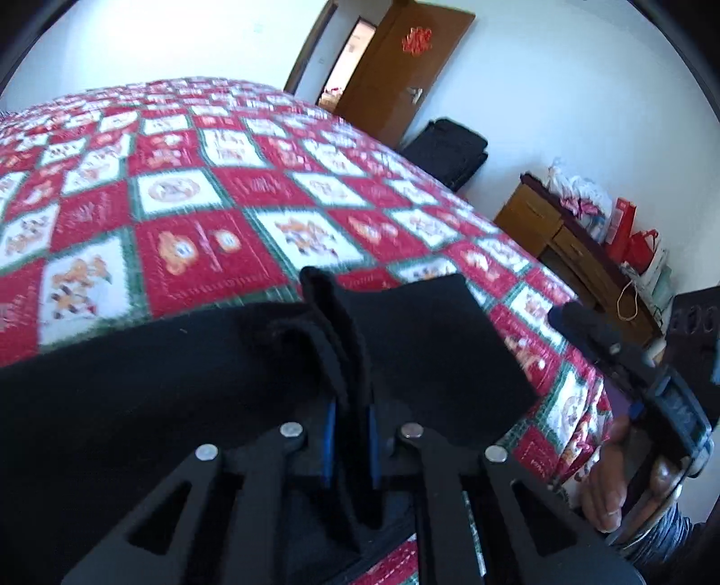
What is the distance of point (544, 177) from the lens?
123.6 centimetres

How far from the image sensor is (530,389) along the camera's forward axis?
186mm

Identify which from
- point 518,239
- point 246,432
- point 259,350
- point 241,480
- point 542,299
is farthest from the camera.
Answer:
point 518,239

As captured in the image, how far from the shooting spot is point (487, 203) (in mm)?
1829

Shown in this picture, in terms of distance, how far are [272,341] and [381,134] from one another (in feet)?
8.66

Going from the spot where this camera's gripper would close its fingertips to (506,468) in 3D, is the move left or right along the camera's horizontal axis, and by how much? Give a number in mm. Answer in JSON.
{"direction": "right", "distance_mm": 43}

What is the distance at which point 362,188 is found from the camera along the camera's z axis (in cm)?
37.9

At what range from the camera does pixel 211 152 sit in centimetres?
28.3

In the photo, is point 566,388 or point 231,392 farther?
point 566,388

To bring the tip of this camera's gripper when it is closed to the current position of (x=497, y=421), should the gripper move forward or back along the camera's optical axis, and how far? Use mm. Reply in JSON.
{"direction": "forward", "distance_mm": 33}

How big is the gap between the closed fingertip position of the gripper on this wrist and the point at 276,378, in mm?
38

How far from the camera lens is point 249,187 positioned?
0.825 feet

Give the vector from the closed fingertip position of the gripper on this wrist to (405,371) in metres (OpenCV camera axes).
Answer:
(0.033, 0.005, 0.033)

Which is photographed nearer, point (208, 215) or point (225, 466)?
point (225, 466)

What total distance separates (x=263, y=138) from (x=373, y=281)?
34.4 centimetres

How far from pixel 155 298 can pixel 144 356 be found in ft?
0.15

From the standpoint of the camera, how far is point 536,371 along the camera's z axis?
208mm

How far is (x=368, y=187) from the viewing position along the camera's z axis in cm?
39.4

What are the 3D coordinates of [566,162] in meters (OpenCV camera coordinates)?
(1.500, -1.010, 1.281)

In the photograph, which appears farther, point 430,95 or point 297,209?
point 430,95

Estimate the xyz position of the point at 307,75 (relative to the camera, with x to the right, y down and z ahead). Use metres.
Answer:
(-0.645, -3.358, 2.912)

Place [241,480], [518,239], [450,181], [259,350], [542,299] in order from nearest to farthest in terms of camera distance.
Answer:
1. [241,480]
2. [259,350]
3. [542,299]
4. [518,239]
5. [450,181]

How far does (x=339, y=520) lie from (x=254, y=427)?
6.2cm

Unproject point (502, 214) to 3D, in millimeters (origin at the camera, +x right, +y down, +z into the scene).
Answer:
(834, -509, 1295)

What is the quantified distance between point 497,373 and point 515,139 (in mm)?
2157

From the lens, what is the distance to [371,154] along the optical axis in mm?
558

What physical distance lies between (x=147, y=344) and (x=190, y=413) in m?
0.04
